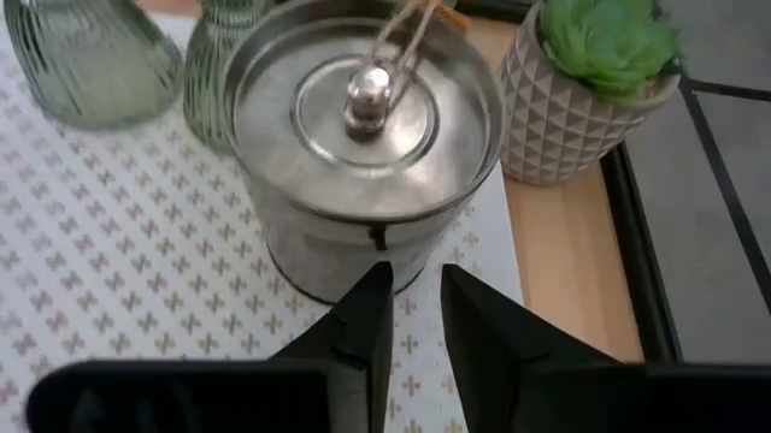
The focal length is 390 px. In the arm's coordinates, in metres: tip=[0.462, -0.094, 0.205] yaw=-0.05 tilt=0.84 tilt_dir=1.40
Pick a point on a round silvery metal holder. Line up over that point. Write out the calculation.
Round silvery metal holder: pixel (365, 144)
Where the gripper would land: (387, 327)
Gap right in the image ≈ -0.019 m
Gap up in the image ≈ 0.027 m
Image right, in the arm's axes = (cos(yaw), sin(yaw)) = (cos(-0.05), sin(-0.05)) = (0.999, -0.050)
Image up, in the arm's axes = (-sin(yaw), cos(yaw)) = (0.050, 0.999)
Move = gap right · image right + gap up · image up = -0.019 · (0.999, -0.050) + 0.027 · (0.050, 0.999) = (-0.018, 0.028) m
Goal = tip + move = (0.462, -0.094) + (-0.018, 0.028) = (0.444, -0.066) m
Length of the move = √((-0.018)² + 0.028²) = 0.033 m
Already lined up (within 0.02 m)? 0.033 ≥ 0.02, so no
